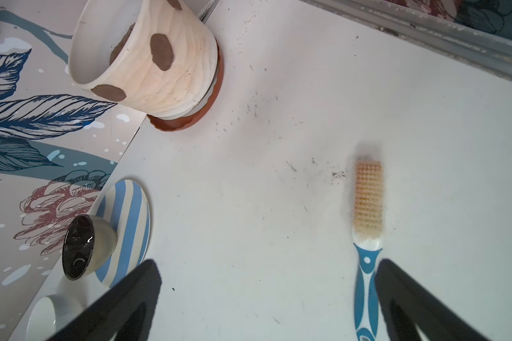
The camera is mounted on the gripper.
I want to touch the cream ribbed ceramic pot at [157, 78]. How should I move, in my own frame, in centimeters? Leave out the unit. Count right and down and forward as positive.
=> [-16.5, -2.6, +27.2]
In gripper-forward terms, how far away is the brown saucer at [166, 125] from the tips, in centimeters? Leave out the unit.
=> 36.1
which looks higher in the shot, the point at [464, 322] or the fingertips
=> the fingertips
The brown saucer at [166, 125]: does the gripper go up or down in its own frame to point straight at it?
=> down
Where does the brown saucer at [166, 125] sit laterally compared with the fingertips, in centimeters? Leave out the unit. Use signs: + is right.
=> -21.2
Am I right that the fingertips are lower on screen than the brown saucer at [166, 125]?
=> yes
